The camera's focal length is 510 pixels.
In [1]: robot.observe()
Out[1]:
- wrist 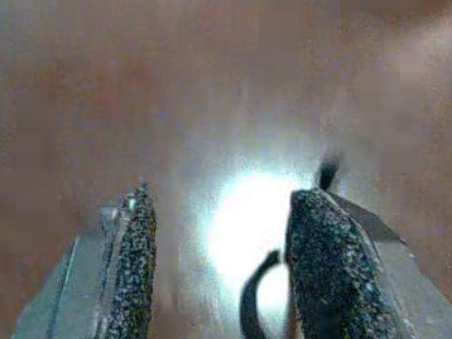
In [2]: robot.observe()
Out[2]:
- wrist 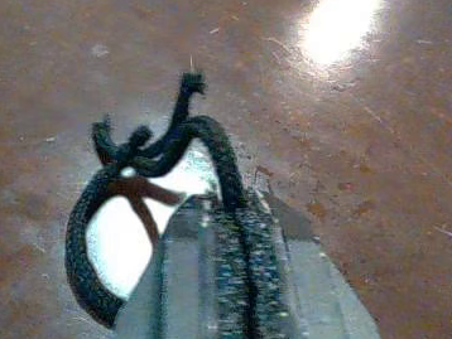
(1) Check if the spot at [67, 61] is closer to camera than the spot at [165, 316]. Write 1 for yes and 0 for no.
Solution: 0
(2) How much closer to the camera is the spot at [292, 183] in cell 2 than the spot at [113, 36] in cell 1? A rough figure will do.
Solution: 0.09 metres
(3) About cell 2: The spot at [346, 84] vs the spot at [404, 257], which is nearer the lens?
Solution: the spot at [404, 257]
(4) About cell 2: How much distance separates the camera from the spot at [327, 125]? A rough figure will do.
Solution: 0.17 metres
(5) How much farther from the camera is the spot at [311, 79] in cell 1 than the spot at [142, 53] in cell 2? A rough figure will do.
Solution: 0.04 metres
